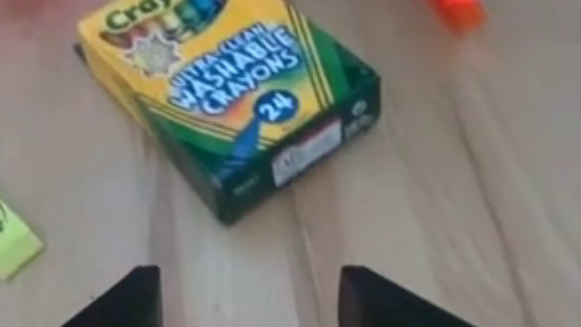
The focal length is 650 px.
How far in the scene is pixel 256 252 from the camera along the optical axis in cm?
22.4

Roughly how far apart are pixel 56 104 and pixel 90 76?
0.019m

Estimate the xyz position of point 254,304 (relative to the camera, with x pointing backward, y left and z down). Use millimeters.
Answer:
(-213, 12, 47)

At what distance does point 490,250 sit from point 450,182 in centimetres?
2.8

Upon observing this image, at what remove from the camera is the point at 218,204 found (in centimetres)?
21.9

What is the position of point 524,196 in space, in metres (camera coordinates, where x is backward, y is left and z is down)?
(-0.235, -0.079, 0.012)

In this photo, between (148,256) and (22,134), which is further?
(22,134)

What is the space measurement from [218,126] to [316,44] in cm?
4.9

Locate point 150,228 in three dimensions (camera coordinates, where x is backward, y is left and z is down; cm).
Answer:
(-23.0, 5.1, 2.4)

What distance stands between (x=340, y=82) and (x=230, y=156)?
48 millimetres

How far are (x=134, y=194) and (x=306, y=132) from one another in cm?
6.9

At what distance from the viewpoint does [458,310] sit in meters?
0.212

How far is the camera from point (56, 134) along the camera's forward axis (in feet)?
0.834

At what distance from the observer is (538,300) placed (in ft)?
0.702

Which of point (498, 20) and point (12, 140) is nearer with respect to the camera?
point (12, 140)

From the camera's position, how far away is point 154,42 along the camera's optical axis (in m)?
0.246

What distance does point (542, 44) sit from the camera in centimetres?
27.4

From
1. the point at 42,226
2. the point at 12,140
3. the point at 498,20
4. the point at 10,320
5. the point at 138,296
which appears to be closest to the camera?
the point at 138,296

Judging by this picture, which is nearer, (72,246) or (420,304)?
(420,304)

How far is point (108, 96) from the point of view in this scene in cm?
26.5

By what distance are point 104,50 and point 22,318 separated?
0.341 feet

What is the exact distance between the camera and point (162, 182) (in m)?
0.241

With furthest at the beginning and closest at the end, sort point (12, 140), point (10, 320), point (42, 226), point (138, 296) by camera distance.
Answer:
point (12, 140) > point (42, 226) > point (10, 320) > point (138, 296)
